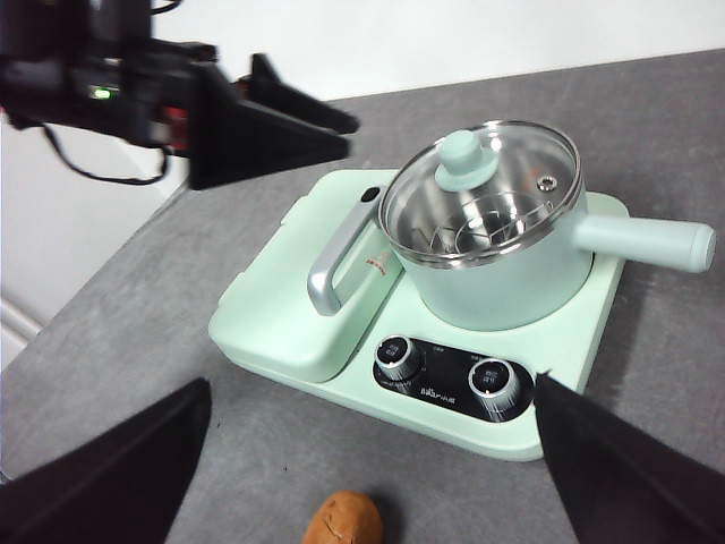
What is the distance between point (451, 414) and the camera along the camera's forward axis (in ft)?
1.244

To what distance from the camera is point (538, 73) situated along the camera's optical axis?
0.751 m

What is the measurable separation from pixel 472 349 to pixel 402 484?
124 mm

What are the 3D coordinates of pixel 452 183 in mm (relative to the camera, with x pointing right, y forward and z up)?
(60, 381, 65)

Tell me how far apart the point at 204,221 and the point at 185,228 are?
0.039m

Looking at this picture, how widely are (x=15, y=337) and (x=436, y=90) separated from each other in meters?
1.252

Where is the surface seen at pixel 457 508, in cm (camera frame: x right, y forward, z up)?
(6.4, 38.6, -17.9)

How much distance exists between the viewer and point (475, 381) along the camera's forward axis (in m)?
0.368

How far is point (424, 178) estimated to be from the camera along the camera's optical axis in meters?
0.432

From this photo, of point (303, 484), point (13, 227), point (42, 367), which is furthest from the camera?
point (13, 227)

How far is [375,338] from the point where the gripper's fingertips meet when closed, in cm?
33.2

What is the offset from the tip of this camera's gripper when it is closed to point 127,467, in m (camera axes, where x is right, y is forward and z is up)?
(-0.043, -0.036, -0.004)

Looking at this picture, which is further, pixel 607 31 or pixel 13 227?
pixel 13 227

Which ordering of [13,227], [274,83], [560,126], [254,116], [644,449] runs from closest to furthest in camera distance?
[644,449] < [254,116] < [274,83] < [560,126] < [13,227]

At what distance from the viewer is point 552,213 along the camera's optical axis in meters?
0.346

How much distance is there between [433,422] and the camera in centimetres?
38.3

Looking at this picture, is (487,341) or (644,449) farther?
(487,341)

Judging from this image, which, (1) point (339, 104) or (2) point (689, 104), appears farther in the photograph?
(1) point (339, 104)

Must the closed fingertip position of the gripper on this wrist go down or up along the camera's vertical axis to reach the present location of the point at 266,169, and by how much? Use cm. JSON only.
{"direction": "up", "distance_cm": 9.0}

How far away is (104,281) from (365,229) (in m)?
0.580

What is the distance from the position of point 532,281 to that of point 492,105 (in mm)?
449

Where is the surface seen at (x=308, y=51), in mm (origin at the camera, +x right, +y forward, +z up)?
(-115, 935, 400)

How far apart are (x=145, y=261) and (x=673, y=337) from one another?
0.757 meters

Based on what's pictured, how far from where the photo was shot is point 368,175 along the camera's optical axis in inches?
22.89

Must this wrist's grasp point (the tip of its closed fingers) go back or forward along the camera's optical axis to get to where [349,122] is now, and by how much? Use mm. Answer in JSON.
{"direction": "forward", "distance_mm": 218}

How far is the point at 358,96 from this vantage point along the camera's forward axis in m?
0.956

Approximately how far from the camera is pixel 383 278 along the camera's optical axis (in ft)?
1.560
